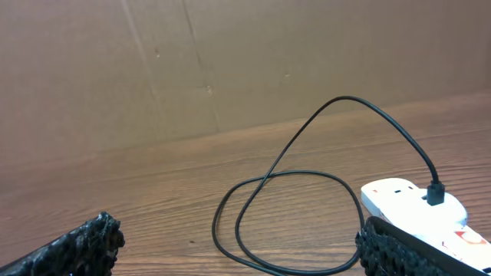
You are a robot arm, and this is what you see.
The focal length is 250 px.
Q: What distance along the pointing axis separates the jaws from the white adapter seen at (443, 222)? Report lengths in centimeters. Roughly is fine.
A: 10 cm
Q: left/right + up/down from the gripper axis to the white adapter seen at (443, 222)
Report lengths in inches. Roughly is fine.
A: right: 7 in, down: 4 in
